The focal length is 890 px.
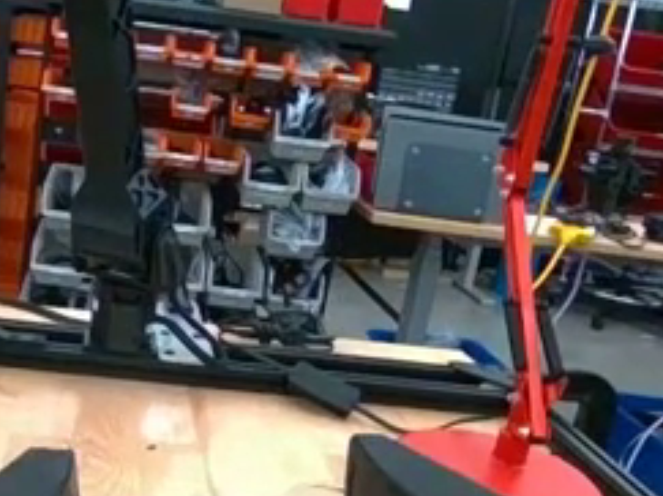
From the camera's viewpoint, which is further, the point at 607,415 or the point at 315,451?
the point at 607,415

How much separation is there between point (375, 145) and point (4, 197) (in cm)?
107.2

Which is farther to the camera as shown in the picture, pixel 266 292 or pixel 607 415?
pixel 266 292

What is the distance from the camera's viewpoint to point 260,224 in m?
2.334

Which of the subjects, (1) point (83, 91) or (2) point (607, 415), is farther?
(2) point (607, 415)

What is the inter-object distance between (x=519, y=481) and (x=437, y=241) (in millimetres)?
2044

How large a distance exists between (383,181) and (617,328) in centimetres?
209.2

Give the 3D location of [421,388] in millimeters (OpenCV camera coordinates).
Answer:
(76, 126, 818)

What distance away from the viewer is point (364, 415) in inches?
30.21

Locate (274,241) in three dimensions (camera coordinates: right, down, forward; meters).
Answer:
(-0.154, -0.017, 2.311)

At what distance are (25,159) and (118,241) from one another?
1.913 m

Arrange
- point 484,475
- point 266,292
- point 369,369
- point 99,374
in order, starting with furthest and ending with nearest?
point 266,292 > point 369,369 > point 99,374 > point 484,475

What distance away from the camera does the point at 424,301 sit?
2.720 metres

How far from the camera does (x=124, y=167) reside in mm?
675

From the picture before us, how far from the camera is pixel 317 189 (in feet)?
7.668

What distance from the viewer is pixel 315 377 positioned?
0.783 meters

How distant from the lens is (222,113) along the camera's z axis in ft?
7.666

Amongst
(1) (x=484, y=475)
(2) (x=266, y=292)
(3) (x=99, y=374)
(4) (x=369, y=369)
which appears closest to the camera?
(1) (x=484, y=475)

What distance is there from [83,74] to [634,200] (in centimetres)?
308.7

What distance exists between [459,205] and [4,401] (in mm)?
1881

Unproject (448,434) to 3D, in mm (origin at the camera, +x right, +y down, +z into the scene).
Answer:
(84, 141, 689)

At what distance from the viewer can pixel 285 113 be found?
231.5 centimetres

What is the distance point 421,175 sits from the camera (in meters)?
2.378
